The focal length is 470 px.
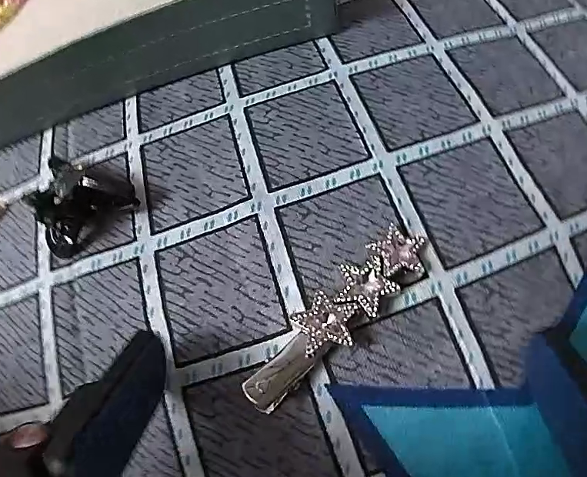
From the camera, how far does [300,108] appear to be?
0.520 ft

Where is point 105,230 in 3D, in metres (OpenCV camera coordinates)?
(-0.062, -0.002, 0.148)

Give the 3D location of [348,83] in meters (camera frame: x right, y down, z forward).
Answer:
(0.019, -0.055, 0.161)

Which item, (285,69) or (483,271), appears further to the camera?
(285,69)

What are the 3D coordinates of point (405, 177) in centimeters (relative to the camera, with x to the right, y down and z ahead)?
(3.4, -1.9, 14.1)

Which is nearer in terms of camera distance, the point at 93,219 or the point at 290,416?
the point at 290,416

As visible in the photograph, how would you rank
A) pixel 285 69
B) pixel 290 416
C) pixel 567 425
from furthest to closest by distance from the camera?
pixel 285 69, pixel 290 416, pixel 567 425

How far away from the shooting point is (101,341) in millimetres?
131

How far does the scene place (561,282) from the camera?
0.389ft

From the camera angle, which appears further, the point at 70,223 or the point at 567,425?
the point at 70,223

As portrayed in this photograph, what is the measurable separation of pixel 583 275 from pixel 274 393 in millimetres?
93

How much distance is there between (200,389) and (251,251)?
0.042 meters

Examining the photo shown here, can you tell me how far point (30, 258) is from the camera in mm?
148

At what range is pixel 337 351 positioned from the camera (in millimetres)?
121

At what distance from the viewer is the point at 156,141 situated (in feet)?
0.531

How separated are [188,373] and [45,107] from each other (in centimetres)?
11.8

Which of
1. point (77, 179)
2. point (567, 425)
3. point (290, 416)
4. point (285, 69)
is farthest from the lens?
point (285, 69)

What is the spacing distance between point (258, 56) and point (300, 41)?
18 millimetres

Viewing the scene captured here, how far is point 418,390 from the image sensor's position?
0.113 m

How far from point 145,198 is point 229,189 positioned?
3.0cm

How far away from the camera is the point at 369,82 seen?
0.160 m

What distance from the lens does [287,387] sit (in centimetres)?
11.8
